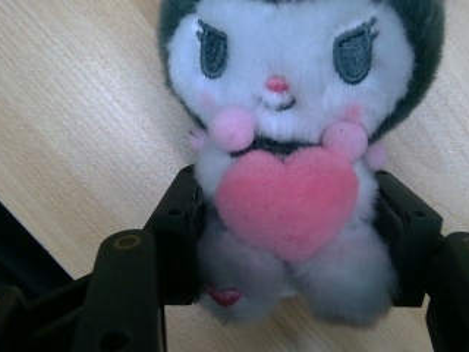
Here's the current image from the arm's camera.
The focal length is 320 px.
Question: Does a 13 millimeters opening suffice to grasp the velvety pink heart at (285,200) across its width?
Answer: No.

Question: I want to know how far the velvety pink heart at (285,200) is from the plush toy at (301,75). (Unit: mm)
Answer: 26 millimeters.

